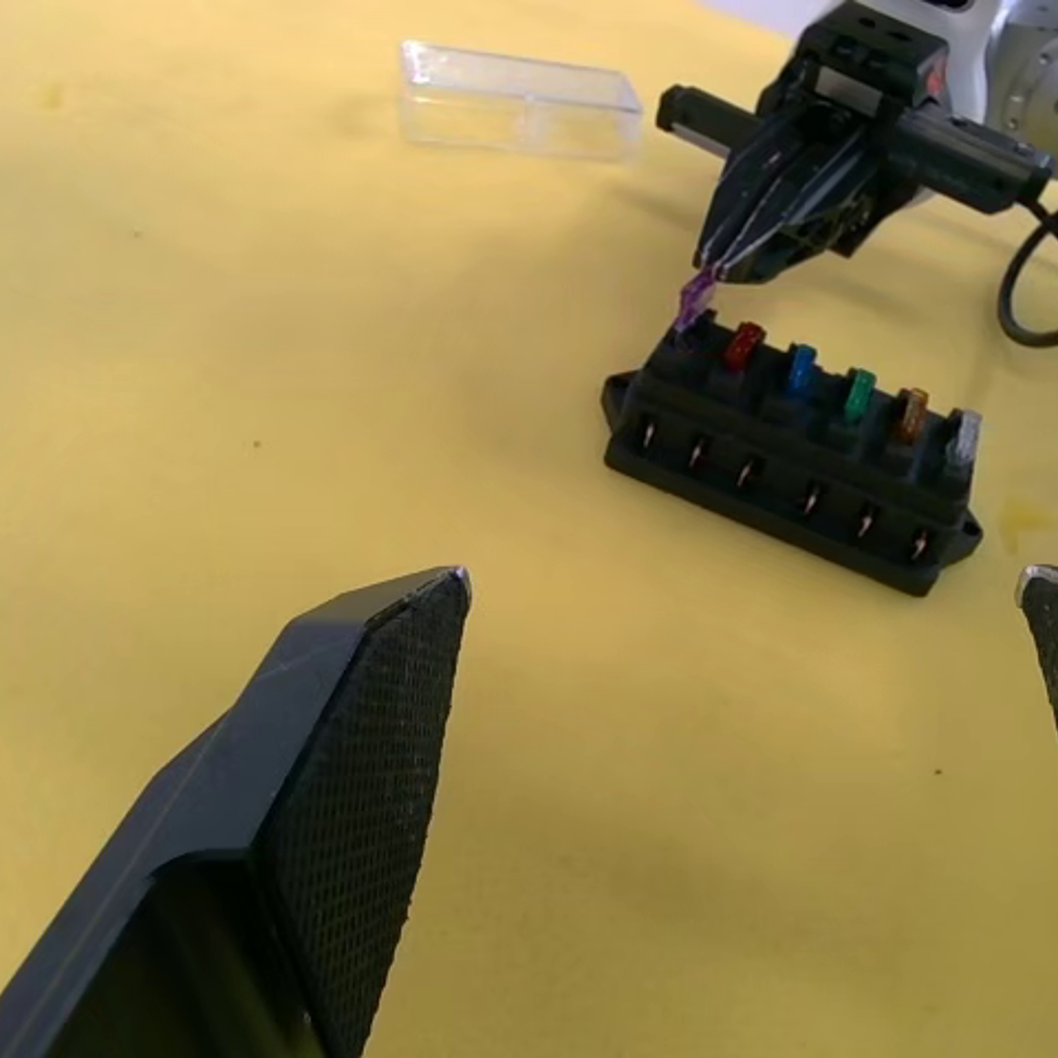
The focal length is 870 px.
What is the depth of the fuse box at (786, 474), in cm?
24.3
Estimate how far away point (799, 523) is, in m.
0.234
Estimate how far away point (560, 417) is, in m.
0.258
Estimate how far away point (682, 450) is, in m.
0.236
